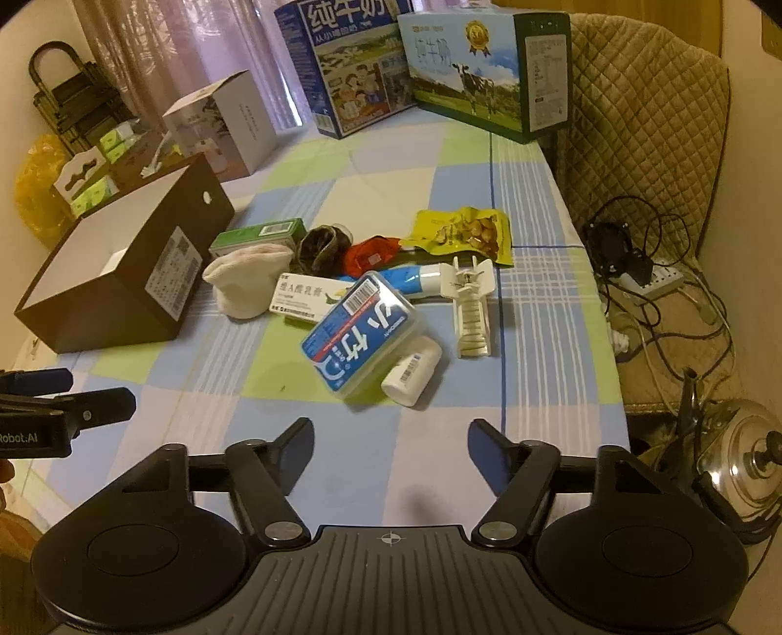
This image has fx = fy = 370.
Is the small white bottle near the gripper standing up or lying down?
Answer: It is lying on its side on the tablecloth.
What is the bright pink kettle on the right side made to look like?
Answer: The kettle on the right isn't pink; it's a shiny silvery metal colour.
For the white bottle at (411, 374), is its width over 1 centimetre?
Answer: yes
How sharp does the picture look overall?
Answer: Fairly clear but slightly soft and smoothed
